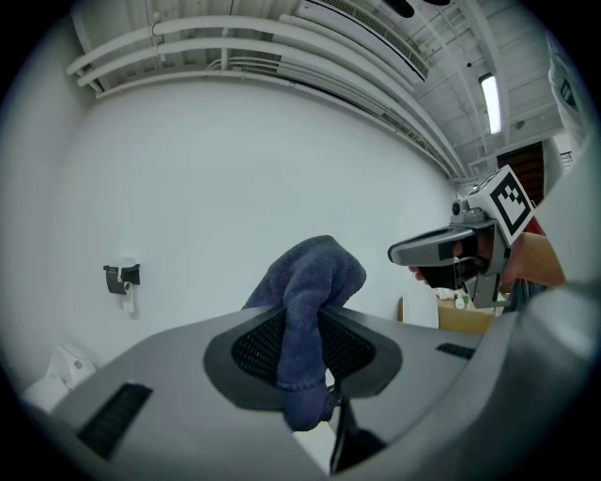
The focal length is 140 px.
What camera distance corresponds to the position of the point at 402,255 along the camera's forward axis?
14.6cm

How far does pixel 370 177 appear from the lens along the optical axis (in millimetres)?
1085

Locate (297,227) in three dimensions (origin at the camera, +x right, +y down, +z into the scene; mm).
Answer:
(-12, -58, 799)

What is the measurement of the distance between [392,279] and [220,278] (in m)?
1.27

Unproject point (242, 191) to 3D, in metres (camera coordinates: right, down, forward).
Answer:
(-0.300, -0.250, 0.704)

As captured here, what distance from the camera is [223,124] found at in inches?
26.73

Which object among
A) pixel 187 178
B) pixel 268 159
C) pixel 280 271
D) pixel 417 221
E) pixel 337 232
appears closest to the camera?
pixel 280 271

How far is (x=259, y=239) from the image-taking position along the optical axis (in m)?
0.72

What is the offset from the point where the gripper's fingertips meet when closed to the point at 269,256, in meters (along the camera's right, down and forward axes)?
(-0.166, 0.045, 0.615)

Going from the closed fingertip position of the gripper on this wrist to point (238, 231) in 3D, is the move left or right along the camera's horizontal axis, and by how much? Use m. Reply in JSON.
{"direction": "left", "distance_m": 0.316}

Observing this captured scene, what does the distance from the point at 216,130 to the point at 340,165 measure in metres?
0.87

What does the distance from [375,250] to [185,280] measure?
1224 mm

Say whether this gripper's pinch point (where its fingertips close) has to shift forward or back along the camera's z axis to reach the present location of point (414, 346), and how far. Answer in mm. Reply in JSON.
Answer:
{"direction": "back", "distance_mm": 66}

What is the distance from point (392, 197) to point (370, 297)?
0.92 meters

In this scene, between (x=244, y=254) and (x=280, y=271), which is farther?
(x=244, y=254)

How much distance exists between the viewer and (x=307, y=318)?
0.313 ft

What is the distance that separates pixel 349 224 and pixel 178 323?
116.8 cm

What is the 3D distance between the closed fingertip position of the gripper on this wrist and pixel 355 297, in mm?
949

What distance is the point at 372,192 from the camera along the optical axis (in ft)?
3.51

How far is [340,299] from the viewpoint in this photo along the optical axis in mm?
111

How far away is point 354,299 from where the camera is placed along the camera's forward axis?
2.943 ft

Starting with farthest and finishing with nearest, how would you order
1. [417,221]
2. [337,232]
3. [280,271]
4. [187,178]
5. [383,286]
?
[417,221] > [383,286] > [337,232] > [187,178] > [280,271]

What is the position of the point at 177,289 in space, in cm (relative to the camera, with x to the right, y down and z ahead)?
(-59.4, 25.2, 53.9)

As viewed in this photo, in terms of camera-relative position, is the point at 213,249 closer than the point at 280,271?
No

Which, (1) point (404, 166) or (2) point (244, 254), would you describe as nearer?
(2) point (244, 254)

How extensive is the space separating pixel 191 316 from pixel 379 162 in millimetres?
1829

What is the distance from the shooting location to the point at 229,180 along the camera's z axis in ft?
2.24
